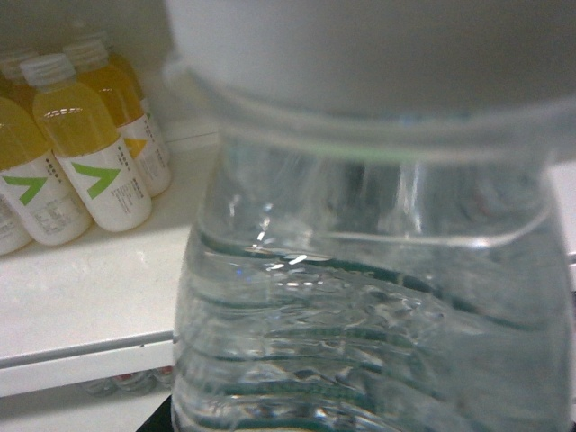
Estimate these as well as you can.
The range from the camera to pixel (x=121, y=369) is three hundred four millimetres.
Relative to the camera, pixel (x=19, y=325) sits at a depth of three hundred twenty-four millimetres.
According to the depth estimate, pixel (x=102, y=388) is five hundred sixty-five millimetres from the camera.
